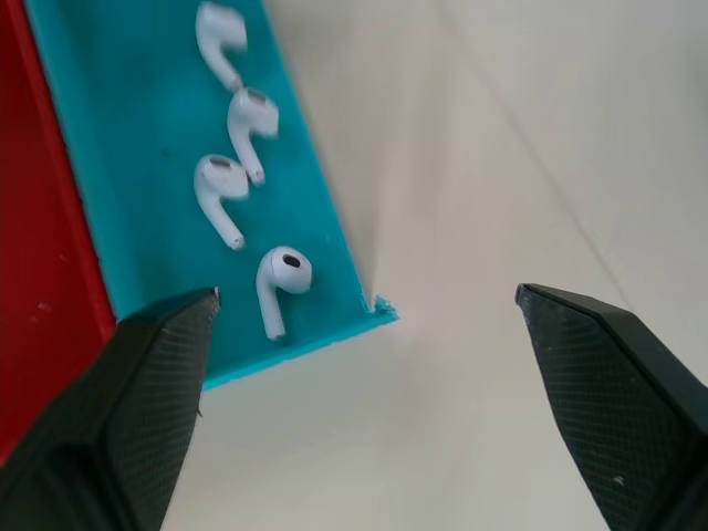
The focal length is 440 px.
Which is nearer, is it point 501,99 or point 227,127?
point 227,127

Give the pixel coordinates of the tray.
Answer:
[144, 198]

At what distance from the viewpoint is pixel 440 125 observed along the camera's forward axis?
0.667 feet

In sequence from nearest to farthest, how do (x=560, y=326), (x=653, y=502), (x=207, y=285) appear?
(x=653, y=502) → (x=560, y=326) → (x=207, y=285)

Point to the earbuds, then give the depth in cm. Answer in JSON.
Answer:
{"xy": [283, 283], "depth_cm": 15.3}

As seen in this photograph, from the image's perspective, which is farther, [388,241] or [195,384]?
[388,241]

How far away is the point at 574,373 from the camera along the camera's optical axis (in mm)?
79

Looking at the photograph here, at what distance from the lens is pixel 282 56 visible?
0.189 m

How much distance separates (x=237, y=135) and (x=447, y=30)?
12.6 cm

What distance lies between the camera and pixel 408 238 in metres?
0.184

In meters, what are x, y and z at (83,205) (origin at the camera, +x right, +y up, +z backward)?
(-0.076, 0.017, -0.125)

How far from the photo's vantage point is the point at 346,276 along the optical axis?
164mm

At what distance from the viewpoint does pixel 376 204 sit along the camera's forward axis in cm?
18.6

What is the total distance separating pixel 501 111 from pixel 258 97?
120mm

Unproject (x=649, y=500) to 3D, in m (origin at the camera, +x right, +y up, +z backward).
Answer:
(0.043, -0.034, -0.061)

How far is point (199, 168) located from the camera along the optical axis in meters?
0.155

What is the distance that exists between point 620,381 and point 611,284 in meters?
0.162

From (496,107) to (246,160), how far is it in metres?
0.128

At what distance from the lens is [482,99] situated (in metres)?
0.213
